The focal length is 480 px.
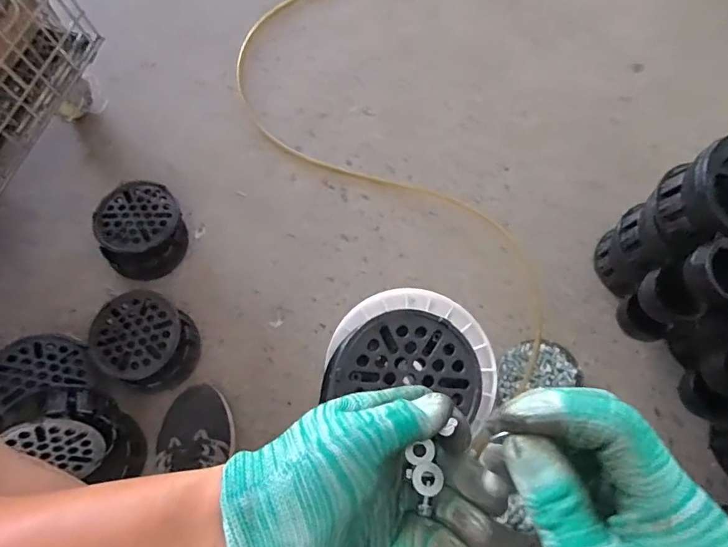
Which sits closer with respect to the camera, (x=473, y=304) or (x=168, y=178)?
(x=473, y=304)

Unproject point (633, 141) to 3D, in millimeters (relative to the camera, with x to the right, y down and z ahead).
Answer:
(506, -247, 893)

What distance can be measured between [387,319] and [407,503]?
0.686ft

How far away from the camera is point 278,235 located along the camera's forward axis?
2.624ft

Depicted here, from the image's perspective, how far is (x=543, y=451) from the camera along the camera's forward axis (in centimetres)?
20.4

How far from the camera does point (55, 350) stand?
0.70 m

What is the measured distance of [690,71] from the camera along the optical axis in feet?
2.94

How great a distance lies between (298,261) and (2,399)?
0.45m

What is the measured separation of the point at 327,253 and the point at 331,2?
21.14 inches

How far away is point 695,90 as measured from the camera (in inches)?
35.36

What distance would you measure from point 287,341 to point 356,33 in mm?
603

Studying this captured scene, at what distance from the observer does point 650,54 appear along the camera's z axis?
35.27 inches

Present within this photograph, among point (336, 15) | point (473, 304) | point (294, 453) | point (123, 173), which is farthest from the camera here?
point (336, 15)

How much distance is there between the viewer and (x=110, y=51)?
86.2cm

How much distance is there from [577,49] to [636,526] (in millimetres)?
890

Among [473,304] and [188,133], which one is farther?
[188,133]

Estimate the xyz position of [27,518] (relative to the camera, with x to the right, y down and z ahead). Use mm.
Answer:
(-151, 110, 213)

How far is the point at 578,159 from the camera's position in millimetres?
851

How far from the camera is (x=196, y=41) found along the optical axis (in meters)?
0.90

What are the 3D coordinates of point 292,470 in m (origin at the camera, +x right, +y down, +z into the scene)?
(-0.034, 0.094, 0.227)

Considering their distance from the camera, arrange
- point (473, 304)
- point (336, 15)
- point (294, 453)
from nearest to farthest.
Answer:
point (294, 453), point (473, 304), point (336, 15)
